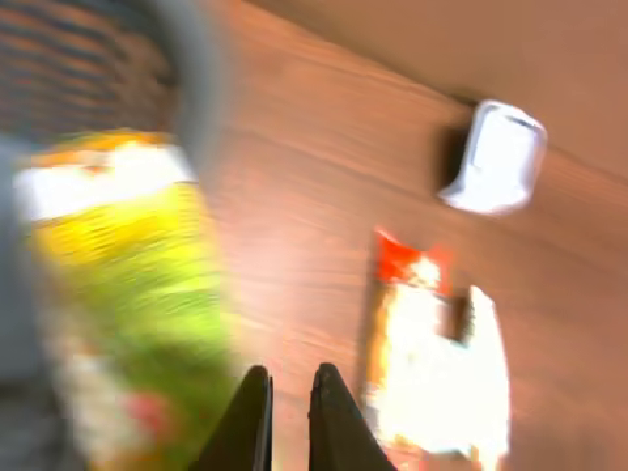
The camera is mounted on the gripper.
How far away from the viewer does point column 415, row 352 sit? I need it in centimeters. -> 50.5
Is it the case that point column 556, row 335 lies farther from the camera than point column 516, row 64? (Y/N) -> Y
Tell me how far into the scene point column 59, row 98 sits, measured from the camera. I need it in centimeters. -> 41.9
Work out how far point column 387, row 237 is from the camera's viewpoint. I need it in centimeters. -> 56.2
